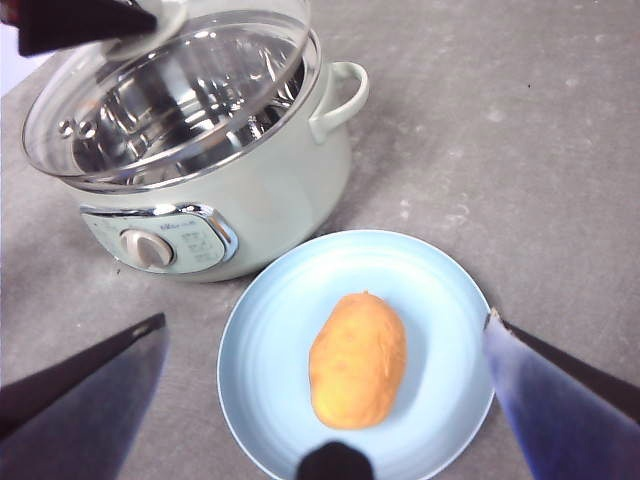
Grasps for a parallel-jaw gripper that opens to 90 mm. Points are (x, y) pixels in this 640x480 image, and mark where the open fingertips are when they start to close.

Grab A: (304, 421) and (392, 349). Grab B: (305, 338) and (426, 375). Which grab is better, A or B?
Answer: B

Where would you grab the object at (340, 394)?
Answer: [[307, 345], [418, 384]]

